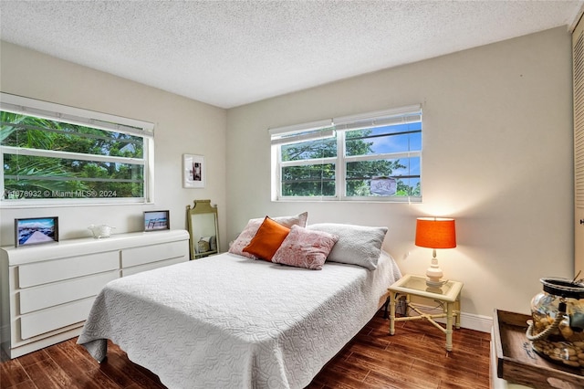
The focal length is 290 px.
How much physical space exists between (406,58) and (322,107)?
3.34ft

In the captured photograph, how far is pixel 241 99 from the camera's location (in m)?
3.91

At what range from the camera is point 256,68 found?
2.93 metres

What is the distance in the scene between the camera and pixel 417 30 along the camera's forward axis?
226cm

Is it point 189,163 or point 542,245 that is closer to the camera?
point 542,245

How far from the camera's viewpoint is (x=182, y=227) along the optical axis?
12.4ft

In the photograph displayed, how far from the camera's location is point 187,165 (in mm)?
3775

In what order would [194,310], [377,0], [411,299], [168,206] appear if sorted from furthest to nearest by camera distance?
1. [168,206]
2. [411,299]
3. [377,0]
4. [194,310]

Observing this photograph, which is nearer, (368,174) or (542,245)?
(542,245)

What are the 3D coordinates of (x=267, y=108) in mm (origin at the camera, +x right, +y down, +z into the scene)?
(-326, -1163, 3873)

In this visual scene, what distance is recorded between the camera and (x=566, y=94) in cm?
219

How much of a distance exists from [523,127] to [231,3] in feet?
7.99

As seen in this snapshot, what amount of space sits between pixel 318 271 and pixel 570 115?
2259mm

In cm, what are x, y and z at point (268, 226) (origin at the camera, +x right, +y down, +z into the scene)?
(-23, 31, 282)

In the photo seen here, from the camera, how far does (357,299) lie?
6.86 ft

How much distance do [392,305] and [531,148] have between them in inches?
66.7

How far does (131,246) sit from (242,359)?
6.87ft

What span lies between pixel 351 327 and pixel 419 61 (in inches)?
97.6

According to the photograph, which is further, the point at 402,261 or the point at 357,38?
the point at 402,261

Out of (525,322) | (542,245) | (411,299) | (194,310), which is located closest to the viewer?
(525,322)

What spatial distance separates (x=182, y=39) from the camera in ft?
7.77

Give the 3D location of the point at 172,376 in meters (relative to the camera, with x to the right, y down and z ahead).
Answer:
(-0.61, 0.93, 1.47)

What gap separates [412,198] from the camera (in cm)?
289
